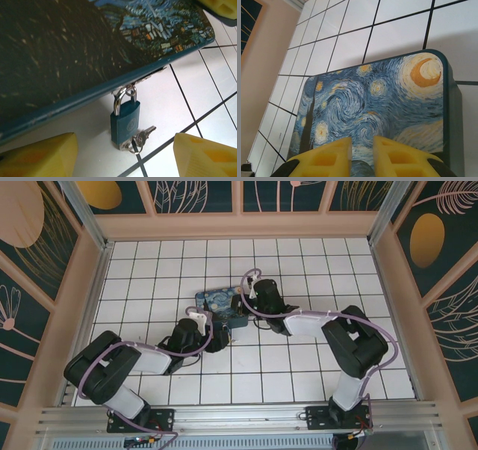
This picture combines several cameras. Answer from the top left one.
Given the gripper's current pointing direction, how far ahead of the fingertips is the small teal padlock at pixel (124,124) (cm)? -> 1.3 cm
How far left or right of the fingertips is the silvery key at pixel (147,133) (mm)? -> right by 21 mm
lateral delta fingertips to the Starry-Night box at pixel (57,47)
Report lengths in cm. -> left by 2.2 cm
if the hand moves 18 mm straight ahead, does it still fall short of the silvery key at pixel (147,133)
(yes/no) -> yes
